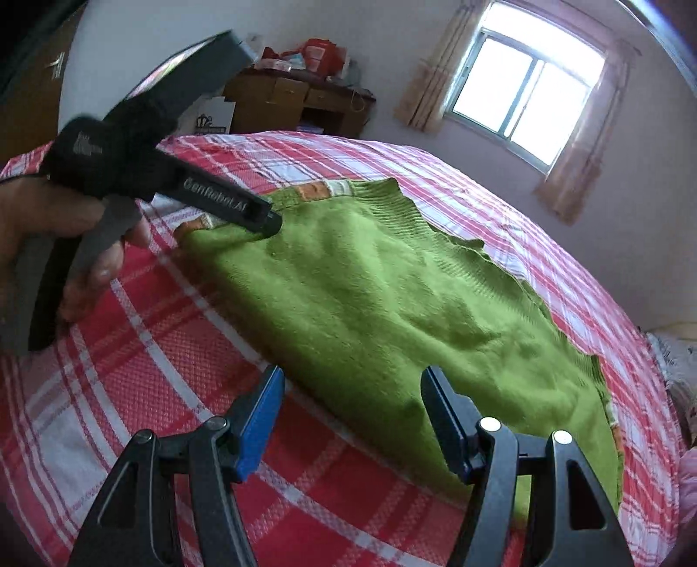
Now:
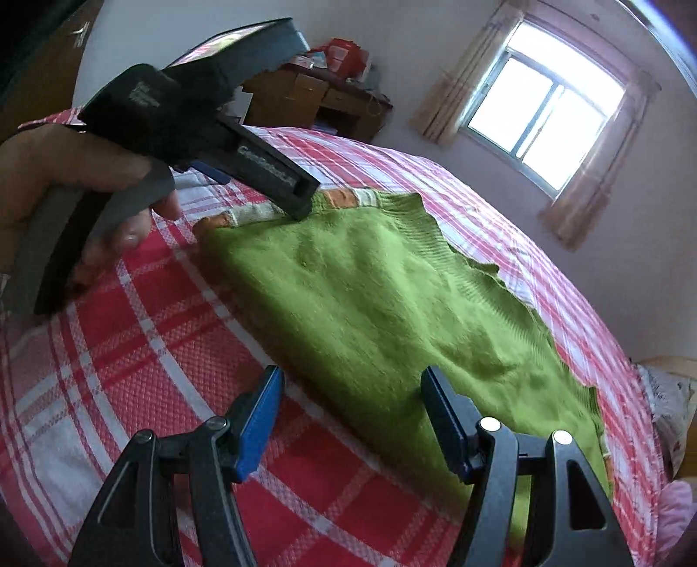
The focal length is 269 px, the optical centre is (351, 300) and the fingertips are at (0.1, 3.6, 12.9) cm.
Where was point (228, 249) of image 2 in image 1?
[202, 248]
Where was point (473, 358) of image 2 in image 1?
[450, 329]
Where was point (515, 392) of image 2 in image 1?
[499, 360]
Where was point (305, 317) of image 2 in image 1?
[272, 300]
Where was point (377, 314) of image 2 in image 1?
[342, 291]
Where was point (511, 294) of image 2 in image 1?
[498, 267]
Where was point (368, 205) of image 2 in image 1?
[341, 194]
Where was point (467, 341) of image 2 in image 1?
[441, 311]
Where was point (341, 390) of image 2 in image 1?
[311, 366]
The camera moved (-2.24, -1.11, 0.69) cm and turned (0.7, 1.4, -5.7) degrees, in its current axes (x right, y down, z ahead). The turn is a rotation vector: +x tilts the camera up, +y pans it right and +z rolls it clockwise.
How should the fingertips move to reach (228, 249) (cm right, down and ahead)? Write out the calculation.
In image 1: (202, 248)
Lens distortion: too large to triangulate
Depth by eye ~ 13.9 cm
Right of the camera ~ -7.0 cm
Down from the camera ~ -2.9 cm
From the fingertips = (right, down, depth) - fingertips = (-7.0, -2.9, 13.9) - (0.1, 3.6, 12.9) = (-7.1, -6.5, 1.0) cm
Between the fingers? no
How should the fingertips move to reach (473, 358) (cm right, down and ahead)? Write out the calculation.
In image 1: (450, 329)
Lens distortion: too large to triangulate
Depth by eye ~ 15.9 cm
Right of the camera ~ 8.0 cm
Down from the camera ~ 3.8 cm
From the fingertips = (right, down, depth) - fingertips = (8.0, 3.8, 15.9) - (0.1, 3.6, 12.9) = (7.9, 0.2, 3.0) cm
Between the fingers? no
